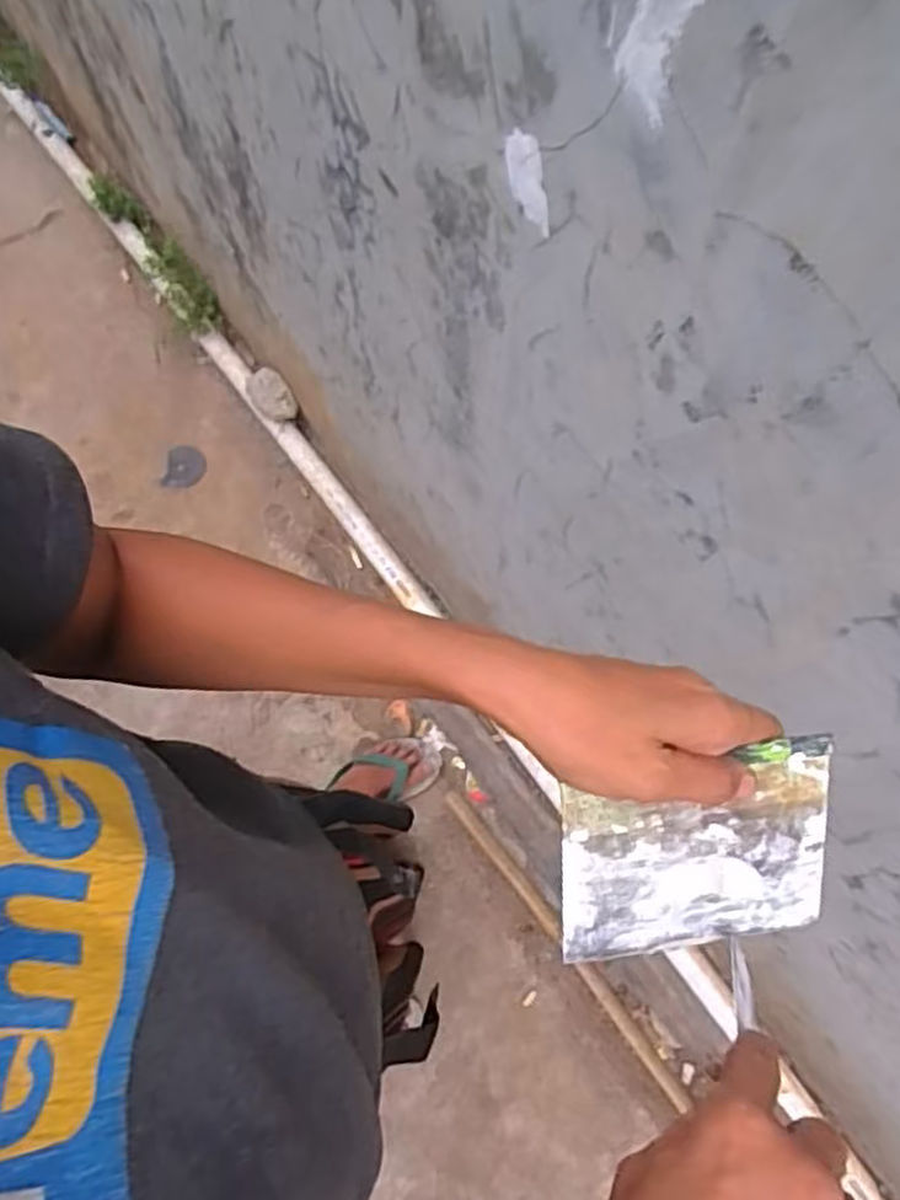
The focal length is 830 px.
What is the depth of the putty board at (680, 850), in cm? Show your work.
Edge pixels: (562, 873), (826, 826)
True size ≈ 11.3 cm
Apparent size = sqrt((826 - 562)^2 + (873 - 826)^2) = 268 px
Distance = focal length * true size / apparent size = 830 * 11.3 / 268 = 35.0 cm
